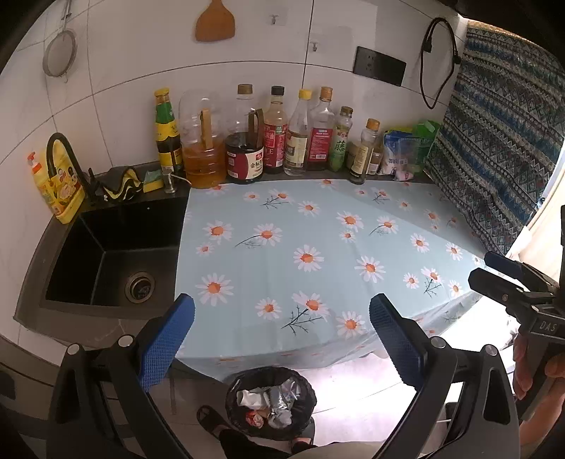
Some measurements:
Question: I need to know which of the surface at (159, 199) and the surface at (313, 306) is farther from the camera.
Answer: the surface at (159, 199)

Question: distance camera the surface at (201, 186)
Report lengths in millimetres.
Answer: around 540 mm

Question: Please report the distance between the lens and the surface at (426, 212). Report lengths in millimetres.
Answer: around 569 mm

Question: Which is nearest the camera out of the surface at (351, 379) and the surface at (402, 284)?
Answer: the surface at (402, 284)

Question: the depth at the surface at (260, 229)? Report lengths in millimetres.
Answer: around 468 mm

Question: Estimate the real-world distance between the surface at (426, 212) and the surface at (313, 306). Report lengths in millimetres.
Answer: around 483 mm

